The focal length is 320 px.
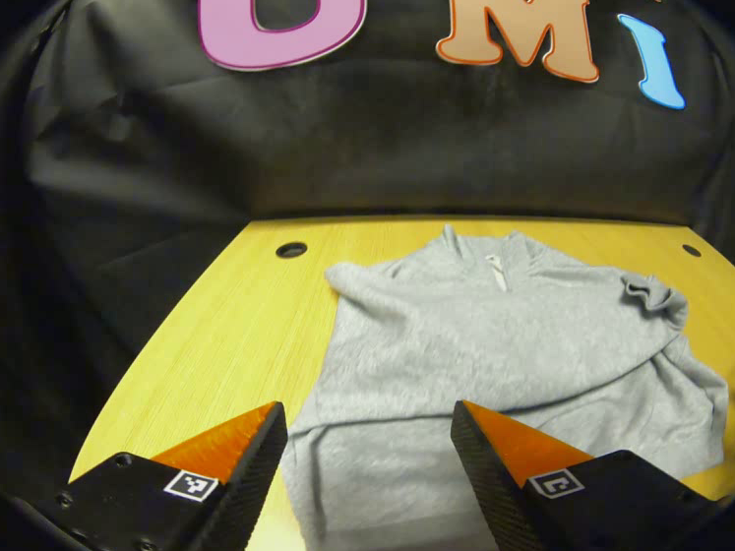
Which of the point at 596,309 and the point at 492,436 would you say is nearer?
the point at 492,436

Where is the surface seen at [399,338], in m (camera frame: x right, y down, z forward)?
(0.025, 0.056, 0.239)

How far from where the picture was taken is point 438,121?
44.3cm

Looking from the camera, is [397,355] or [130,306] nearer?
[397,355]

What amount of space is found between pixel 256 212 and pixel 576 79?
66.4 cm

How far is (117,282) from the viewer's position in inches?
19.89

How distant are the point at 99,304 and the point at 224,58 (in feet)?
1.987

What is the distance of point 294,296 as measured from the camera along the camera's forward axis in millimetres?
383

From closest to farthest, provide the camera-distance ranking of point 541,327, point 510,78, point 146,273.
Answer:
point 541,327, point 510,78, point 146,273

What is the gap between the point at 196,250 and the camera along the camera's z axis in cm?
55.5

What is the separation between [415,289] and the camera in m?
0.366

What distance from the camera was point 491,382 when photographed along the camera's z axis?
0.683 ft

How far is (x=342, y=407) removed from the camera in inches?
8.90

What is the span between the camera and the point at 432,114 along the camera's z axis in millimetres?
435

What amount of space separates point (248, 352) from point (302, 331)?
0.065 metres

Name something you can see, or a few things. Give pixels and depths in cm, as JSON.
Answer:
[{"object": "grey pullover", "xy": [486, 350], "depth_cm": 22.1}]

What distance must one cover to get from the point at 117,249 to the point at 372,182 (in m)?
0.519

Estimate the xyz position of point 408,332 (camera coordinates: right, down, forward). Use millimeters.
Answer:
(32, 50, 239)
